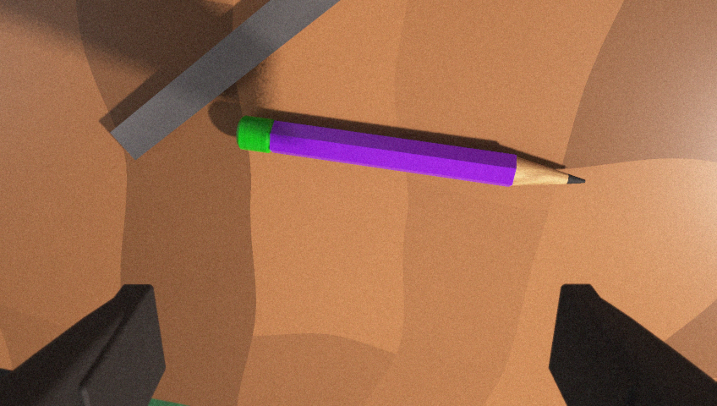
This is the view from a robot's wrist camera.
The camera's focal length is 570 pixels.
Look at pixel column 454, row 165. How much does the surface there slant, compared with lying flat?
~0 deg
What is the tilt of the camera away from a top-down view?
~27 deg
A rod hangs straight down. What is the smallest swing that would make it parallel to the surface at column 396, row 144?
~30 deg
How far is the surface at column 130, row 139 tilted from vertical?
~90 deg
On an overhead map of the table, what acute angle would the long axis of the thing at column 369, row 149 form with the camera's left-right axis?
~6 deg
